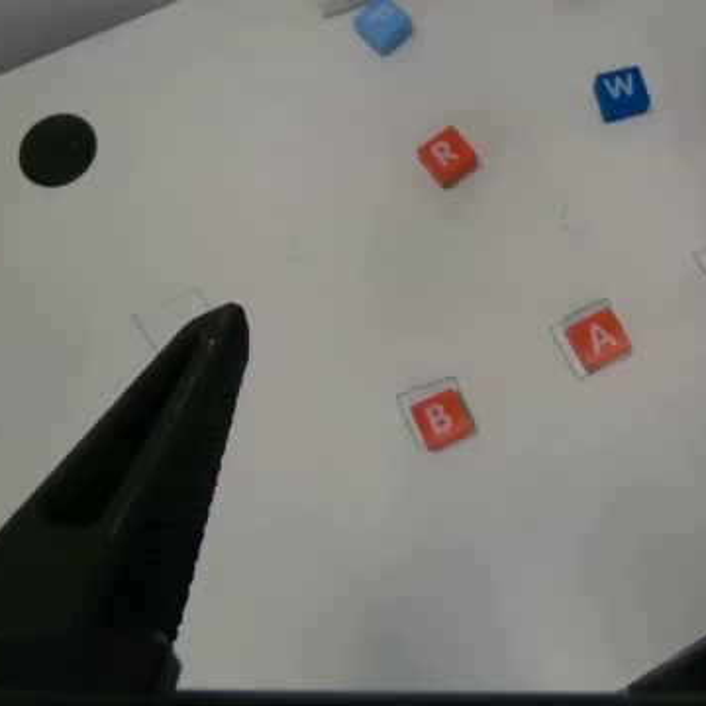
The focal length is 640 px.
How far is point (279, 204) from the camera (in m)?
0.444
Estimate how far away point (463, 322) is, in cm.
41.9
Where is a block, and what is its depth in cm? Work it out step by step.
Pixel: (620, 87)
Endpoints: (598, 101), (644, 86)
Size in the image = √((644 - 598)² + (101 - 86)²) = 48 px
Physical size ≈ 3.3 cm
Distance from the camera = focal length · physical size / size in the image = 640 · 3.3 / 48 = 44.0 cm
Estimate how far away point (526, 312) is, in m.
0.418
